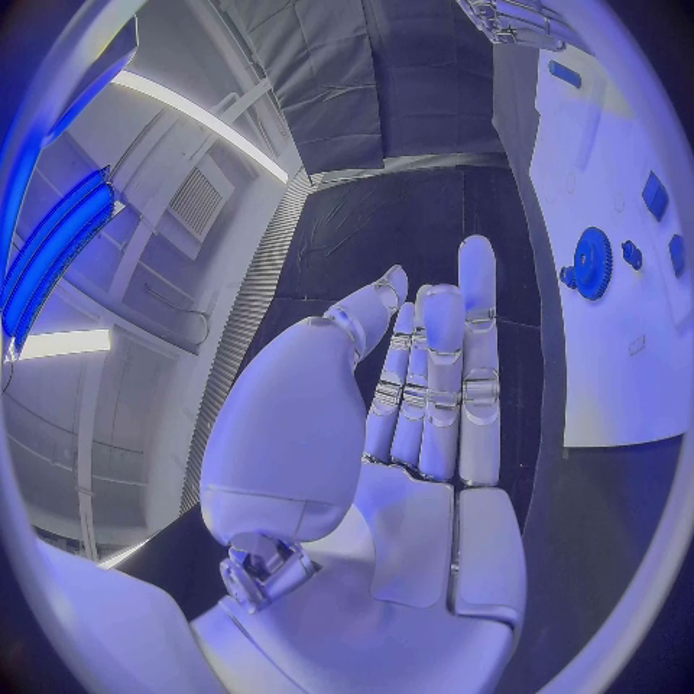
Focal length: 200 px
| proximity winner point (x=528, y=343) vs point (x=515, y=459) | point (x=515, y=459) |
| point (x=281, y=234) depth | 1.29 m |
| point (x=258, y=245) depth | 1.40 m |
| lens-to-point (x=300, y=221) distance | 1.23 m |
| point (x=285, y=214) depth from viewpoint | 1.36 m |
| point (x=263, y=230) observed depth | 1.46 m |
